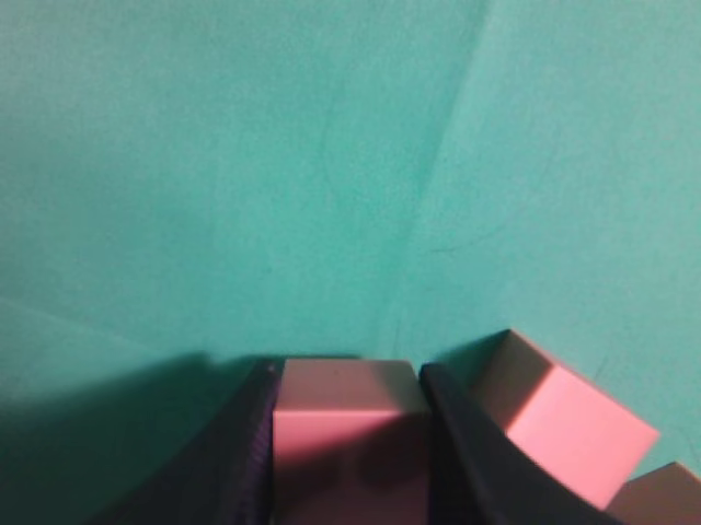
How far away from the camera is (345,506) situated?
10.5cm

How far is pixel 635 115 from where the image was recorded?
145 millimetres

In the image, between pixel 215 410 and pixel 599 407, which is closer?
pixel 599 407

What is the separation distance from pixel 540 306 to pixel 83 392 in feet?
0.417

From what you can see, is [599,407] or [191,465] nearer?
[191,465]

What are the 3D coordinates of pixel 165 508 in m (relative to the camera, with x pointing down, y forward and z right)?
(0.033, 0.067, -0.023)

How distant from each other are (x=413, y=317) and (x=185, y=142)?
3.06 inches

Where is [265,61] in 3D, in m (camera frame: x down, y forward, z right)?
(-0.048, 0.144, -0.023)

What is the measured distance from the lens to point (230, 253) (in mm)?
145

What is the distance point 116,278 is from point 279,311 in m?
0.045

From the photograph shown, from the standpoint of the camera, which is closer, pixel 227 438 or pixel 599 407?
pixel 227 438

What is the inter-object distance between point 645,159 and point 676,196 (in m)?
0.013

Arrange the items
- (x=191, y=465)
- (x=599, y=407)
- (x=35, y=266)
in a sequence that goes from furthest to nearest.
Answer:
(x=35, y=266) > (x=599, y=407) > (x=191, y=465)

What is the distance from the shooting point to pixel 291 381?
0.117 meters

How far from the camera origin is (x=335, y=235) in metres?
0.145

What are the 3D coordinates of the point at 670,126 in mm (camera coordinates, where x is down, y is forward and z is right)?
(-31, 146, 86)

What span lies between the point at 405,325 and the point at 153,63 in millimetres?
98

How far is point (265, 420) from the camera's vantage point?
0.323 ft

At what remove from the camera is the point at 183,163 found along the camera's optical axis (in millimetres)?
144

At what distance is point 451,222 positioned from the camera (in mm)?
146

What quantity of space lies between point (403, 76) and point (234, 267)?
0.224 ft

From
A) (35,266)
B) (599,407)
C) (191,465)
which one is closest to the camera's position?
(191,465)

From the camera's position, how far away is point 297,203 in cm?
14.5
